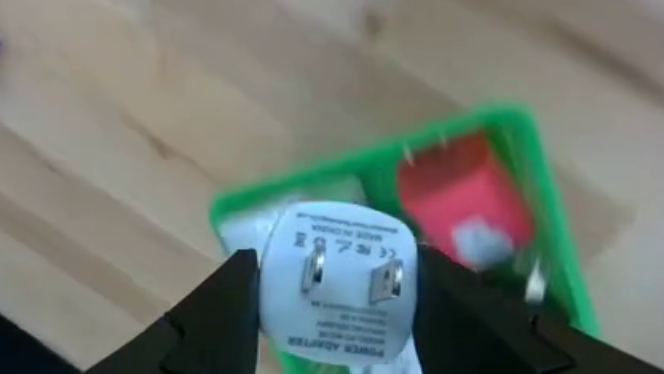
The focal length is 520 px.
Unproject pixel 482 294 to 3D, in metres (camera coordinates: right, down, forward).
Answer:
(0.023, 0.017, 0.082)

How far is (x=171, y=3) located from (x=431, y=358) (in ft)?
0.631

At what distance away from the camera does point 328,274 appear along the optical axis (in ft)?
0.318

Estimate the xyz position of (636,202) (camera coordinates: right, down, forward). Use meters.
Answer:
(0.115, 0.006, 0.205)

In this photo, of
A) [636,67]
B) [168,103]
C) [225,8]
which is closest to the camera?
[636,67]

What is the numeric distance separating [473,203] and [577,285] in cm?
3.9

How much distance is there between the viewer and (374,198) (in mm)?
227

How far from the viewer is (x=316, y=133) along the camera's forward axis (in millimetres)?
228

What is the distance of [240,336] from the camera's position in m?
0.079

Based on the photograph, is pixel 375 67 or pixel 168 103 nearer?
pixel 375 67

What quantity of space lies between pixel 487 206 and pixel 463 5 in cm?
7.5

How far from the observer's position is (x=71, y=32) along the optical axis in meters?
0.242

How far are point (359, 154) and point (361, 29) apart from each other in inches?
2.59

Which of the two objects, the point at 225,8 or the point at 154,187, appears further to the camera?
the point at 154,187

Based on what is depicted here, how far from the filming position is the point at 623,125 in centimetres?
19.6

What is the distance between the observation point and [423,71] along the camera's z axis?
207 millimetres

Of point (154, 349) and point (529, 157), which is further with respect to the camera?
point (529, 157)

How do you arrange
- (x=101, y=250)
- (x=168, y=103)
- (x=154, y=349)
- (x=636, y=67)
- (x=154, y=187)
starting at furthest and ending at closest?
1. (x=101, y=250)
2. (x=154, y=187)
3. (x=168, y=103)
4. (x=636, y=67)
5. (x=154, y=349)

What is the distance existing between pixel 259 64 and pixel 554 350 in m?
0.183

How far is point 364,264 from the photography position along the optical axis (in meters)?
0.099

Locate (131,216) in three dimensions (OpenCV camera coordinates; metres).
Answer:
(-0.108, 0.016, 0.274)

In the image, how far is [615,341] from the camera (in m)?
0.228

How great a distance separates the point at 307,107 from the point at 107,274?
0.163 metres
